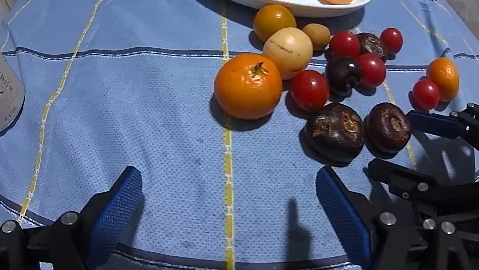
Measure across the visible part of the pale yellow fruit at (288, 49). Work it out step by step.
Real size ≈ 3.3 cm
Edges: (276, 32), (303, 69)
Apparent size = √((303 - 276)² + (69 - 32)²) = 46 px
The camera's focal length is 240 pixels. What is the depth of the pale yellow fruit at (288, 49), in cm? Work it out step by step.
Distance = focal length × real size / apparent size = 240 × 3.3 / 46 = 17.2 cm
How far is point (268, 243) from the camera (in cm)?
12.5
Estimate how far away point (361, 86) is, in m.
0.193
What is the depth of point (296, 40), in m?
0.163
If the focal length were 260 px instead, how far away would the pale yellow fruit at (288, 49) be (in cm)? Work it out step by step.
Distance = focal length × real size / apparent size = 260 × 3.3 / 46 = 18.7 cm
